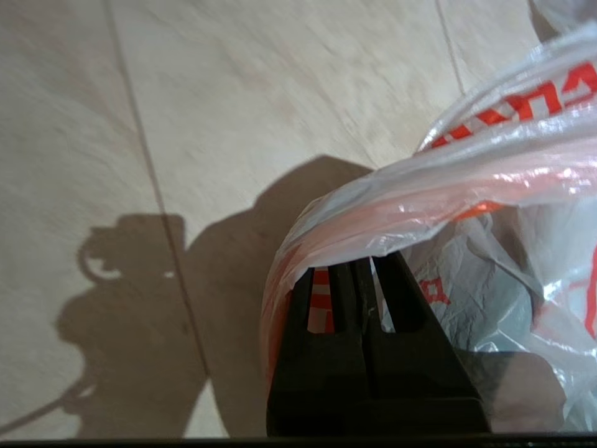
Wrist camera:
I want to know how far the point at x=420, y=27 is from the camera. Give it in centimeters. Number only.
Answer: 39.0
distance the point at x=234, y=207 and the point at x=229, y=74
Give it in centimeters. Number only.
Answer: 11.5
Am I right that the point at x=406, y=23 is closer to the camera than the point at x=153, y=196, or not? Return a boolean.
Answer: false
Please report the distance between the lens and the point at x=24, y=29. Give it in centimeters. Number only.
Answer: 32.1
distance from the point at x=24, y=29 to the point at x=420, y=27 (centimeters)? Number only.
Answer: 34.2
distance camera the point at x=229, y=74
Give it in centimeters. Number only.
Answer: 35.2
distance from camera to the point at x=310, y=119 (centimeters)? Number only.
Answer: 36.4
